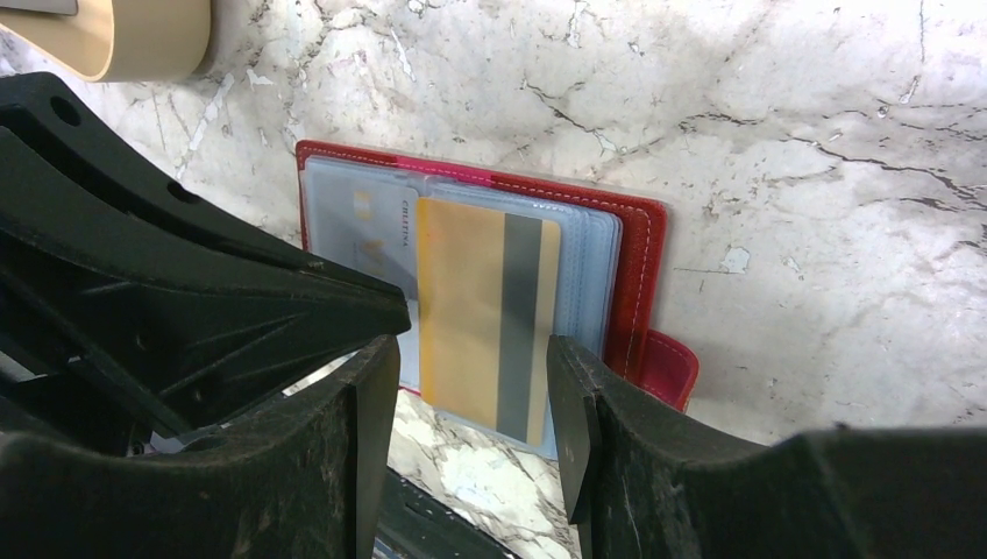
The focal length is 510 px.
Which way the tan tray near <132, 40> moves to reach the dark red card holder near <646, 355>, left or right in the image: right.
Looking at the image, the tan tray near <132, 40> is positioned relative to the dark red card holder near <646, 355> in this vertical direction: up.
